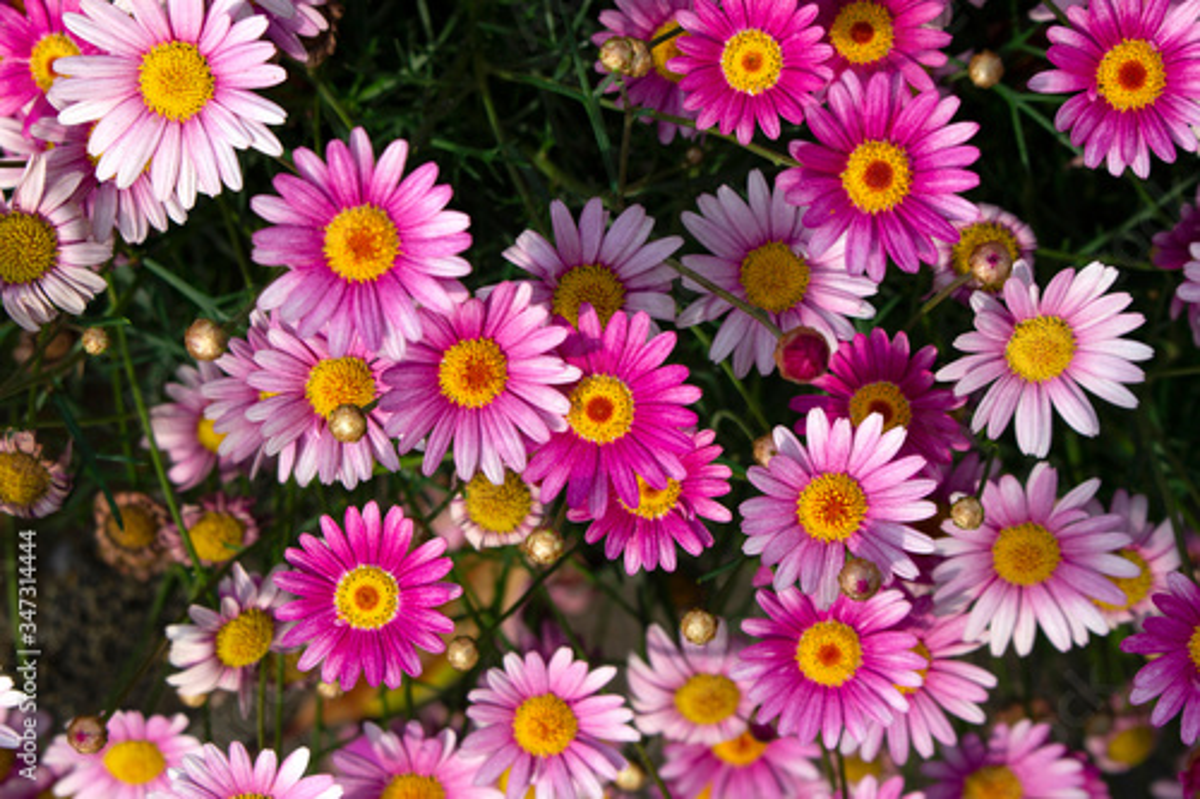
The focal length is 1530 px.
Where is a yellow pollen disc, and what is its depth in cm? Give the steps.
Pixel: (176, 80)
Edges: (162, 44), (190, 118)
Size in the image = √((190 - 162)² + (118 - 44)²) = 79 px
True size ≈ 1.6 cm
Depth = focal length · true size / size in the image = 1530 · 1.6 / 79 = 31.0 cm
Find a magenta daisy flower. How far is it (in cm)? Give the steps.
Pixel: (361, 245)
Edges: (274, 181), (450, 310)
Size in the image = √((450 - 274)² + (310 - 181)²) = 218 px
True size ≈ 4.2 cm
Depth = focal length · true size / size in the image = 1530 · 4.2 / 218 = 29.5 cm
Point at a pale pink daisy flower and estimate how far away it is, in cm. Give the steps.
Pixel: (1047, 353)
Edges: (958, 394), (1131, 301)
Size in the image = √((1131 - 958)² + (394 - 301)²) = 196 px
True size ≈ 4.1 cm
Depth = focal length · true size / size in the image = 1530 · 4.1 / 196 = 32.0 cm
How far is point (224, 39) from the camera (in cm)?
29.5
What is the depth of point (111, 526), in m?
0.39
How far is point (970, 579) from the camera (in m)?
0.34
